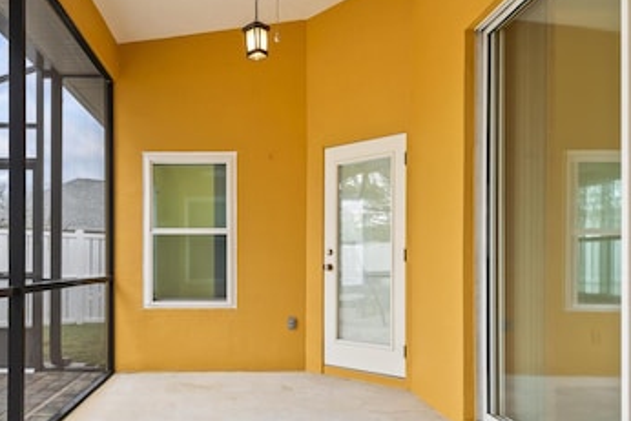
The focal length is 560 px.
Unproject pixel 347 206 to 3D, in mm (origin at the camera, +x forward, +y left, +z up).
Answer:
(5055, -251, 19)

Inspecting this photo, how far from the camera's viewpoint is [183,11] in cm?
471

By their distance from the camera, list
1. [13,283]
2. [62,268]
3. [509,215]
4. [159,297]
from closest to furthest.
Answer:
[13,283] < [509,215] < [62,268] < [159,297]

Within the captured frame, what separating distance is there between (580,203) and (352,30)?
9.56 feet

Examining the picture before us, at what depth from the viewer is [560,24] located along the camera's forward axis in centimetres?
293

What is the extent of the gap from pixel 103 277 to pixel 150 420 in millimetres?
1681

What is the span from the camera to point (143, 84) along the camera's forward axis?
5.10m

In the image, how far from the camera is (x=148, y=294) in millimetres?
4954

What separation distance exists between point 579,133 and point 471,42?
119cm

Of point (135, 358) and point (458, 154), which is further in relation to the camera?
point (135, 358)

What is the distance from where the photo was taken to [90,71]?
472 cm

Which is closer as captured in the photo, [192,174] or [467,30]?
[467,30]

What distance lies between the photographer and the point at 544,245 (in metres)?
2.95

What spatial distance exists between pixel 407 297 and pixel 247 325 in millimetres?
1493

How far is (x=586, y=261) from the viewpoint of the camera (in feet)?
8.61

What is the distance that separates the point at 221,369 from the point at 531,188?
10.2ft

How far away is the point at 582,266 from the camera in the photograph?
2646 millimetres

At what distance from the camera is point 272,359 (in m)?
5.07

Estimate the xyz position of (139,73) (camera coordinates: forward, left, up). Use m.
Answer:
(5.10, 1.65, 1.27)

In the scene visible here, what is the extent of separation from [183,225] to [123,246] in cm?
60

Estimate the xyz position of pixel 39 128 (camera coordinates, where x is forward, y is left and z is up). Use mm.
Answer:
(4331, 2266, 678)

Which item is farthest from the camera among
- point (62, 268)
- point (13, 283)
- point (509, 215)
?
point (62, 268)
